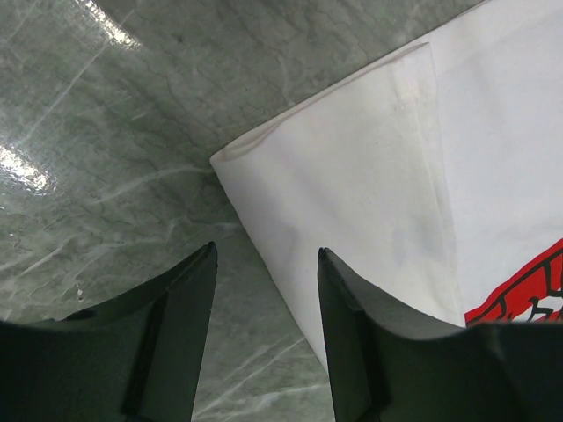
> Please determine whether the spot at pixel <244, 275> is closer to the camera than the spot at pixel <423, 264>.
yes
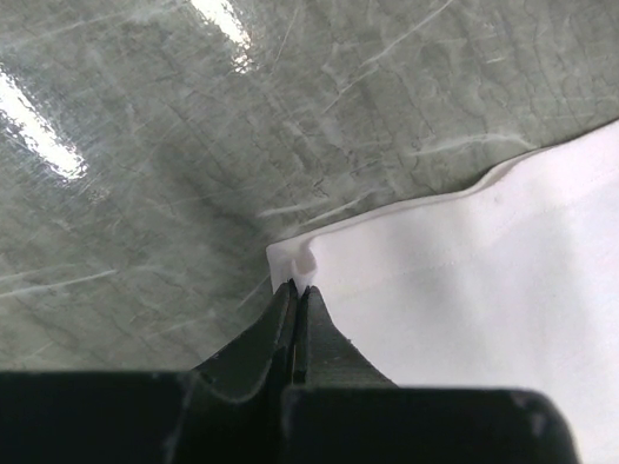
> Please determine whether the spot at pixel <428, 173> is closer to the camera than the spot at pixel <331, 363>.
no
